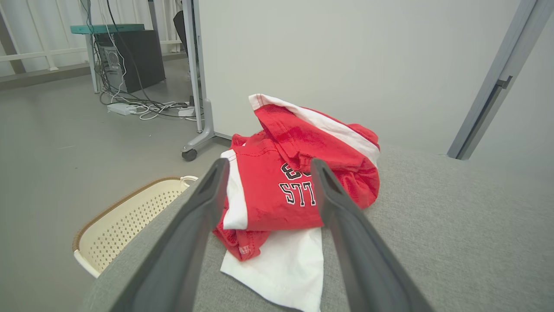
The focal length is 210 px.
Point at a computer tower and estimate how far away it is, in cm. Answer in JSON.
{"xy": [141, 40], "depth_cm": 177.5}
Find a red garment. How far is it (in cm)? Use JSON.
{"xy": [272, 202], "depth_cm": 19.8}
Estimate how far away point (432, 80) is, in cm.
59.9
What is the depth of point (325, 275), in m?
0.20
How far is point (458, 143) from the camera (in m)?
0.64
